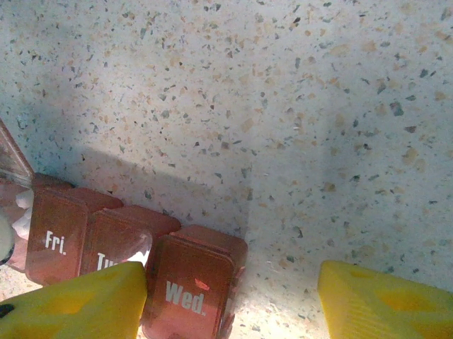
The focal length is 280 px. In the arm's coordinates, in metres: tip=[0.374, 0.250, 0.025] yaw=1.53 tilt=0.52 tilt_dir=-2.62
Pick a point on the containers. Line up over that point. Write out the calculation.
Containers: pixel (187, 286)
Where the gripper would land: (231, 275)
Gap right in the picture ≈ -0.013 m
Gap up in the picture ≈ -0.003 m
Picture right, in the arm's axes = (cos(yaw), sin(yaw)) = (cos(1.53), sin(1.53)) = (0.041, 0.999)
Picture up, in the arm's axes = (-sin(yaw), cos(yaw)) = (-0.999, 0.041)
Move = gap right * picture right + gap up * picture up = -0.013 * (0.041, 0.999) + (-0.003) * (-0.999, 0.041) = (0.002, -0.013) m
New position = tip + move = (0.374, 0.250) + (0.002, -0.013) = (0.376, 0.237) m
Distance to move = sqrt(0.002^2 + (-0.013)^2) = 0.013 m
Already lined up (within 0.02 m)? 0.013 < 0.02, so yes
